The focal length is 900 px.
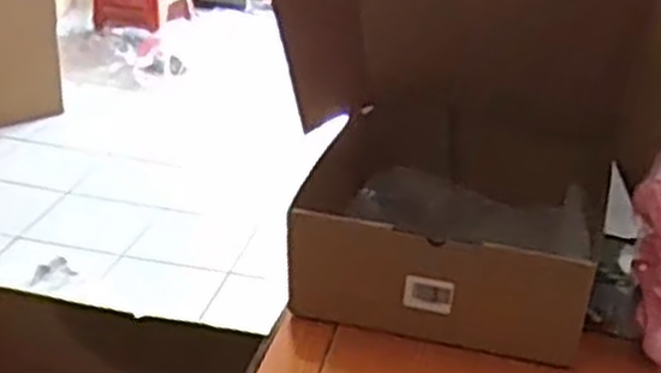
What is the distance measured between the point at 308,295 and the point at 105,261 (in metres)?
1.756

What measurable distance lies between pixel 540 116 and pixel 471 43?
0.106 metres

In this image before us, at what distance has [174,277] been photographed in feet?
7.788

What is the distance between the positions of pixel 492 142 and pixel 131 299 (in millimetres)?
1494

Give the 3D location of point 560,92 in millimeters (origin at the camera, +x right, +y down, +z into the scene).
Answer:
(238, -96, 934)

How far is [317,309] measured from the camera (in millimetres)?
776

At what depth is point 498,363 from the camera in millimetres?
741

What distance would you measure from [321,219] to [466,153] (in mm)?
283

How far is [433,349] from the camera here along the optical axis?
2.490ft

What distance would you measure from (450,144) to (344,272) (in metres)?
0.269

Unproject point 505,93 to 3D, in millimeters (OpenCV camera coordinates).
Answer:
(182, -95, 943)

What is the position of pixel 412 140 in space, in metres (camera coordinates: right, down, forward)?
(0.089, -0.048, 0.968)

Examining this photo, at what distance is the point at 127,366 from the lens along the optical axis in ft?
3.766

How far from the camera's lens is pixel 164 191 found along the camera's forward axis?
2.744 metres

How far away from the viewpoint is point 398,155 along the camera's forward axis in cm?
97.3

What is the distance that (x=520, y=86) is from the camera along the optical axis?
93.9 cm

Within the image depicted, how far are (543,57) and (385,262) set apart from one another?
0.310m

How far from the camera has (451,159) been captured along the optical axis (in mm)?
977
